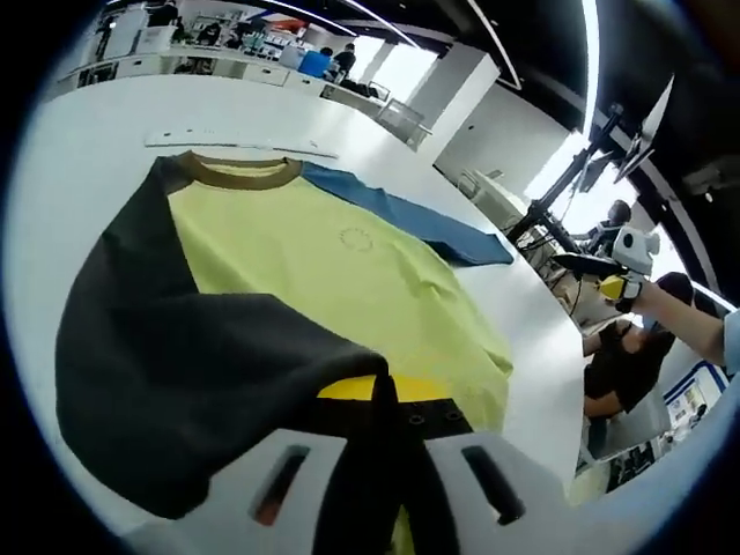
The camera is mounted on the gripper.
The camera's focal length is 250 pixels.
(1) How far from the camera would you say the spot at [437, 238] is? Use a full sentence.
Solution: The range from the camera to the spot at [437, 238] is 31.9 cm.
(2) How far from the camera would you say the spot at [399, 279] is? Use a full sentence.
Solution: The range from the camera to the spot at [399, 279] is 20.8 cm.
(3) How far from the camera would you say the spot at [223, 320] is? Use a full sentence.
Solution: The range from the camera to the spot at [223, 320] is 9.9 cm.
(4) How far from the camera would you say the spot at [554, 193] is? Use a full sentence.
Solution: The range from the camera to the spot at [554, 193] is 68.7 cm.
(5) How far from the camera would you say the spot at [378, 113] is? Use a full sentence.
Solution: The range from the camera to the spot at [378, 113] is 237.9 cm.
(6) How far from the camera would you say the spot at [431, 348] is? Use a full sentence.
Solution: The range from the camera to the spot at [431, 348] is 16.5 cm.
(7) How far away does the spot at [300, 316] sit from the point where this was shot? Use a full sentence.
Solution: As far as I can tell, the spot at [300, 316] is 12.5 cm from the camera.
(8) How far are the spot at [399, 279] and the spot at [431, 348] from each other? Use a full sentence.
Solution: In the real scene, the spot at [399, 279] and the spot at [431, 348] are separated by 6.8 cm, point to point.
